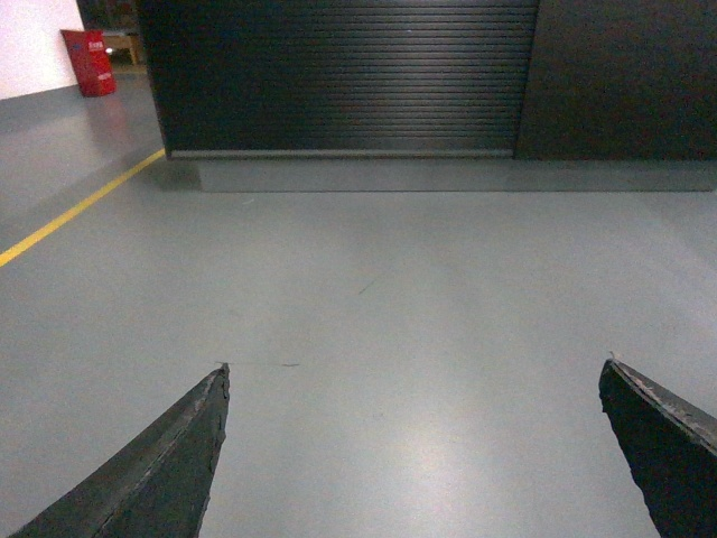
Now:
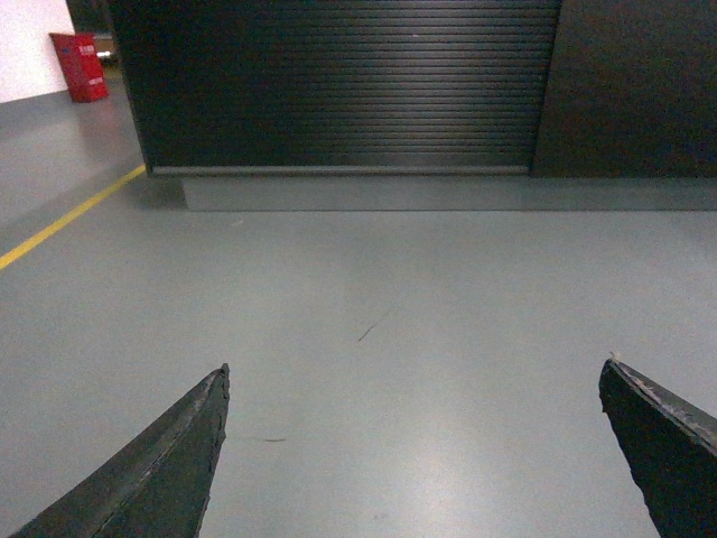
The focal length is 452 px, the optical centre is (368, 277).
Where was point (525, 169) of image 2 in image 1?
[510, 153]
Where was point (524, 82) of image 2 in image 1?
[507, 73]
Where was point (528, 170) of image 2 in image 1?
[512, 154]
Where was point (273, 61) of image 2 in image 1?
[281, 53]
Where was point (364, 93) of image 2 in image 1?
[363, 83]
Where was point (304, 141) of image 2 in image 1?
[308, 127]
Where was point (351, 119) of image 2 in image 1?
[351, 106]
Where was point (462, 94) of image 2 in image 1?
[451, 84]
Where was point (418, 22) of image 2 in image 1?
[411, 19]
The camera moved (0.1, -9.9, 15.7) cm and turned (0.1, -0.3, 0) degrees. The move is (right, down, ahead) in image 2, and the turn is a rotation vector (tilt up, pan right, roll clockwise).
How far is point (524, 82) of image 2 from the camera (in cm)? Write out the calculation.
Same point in image 1: (507, 73)
Lens distortion: small
Without the rotation = (507, 73) rotated by (-0.1, 0.3, 0) degrees = (509, 74)
Disparity in x = 509 - 524 = -15 px
Pixels from centre = 509 - 368 = 141 px
Depth = (focal length × move right - pixels from centre × move ahead) / disparity = (452 × 0.1 - 141 × 15.7) / (-15) = (45.2 - 2213.7) / (-15) = -2168.5 / (-15) = 144.6 cm
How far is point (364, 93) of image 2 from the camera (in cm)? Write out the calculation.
Same point in image 1: (363, 83)
Lens distortion: small
Without the rotation = (363, 83) rotated by (-0.1, 0.3, 0) degrees = (365, 84)
Disparity in y = 84 - 93 = -9 px, too small to triangulate
Depth ≈ 145.9 cm
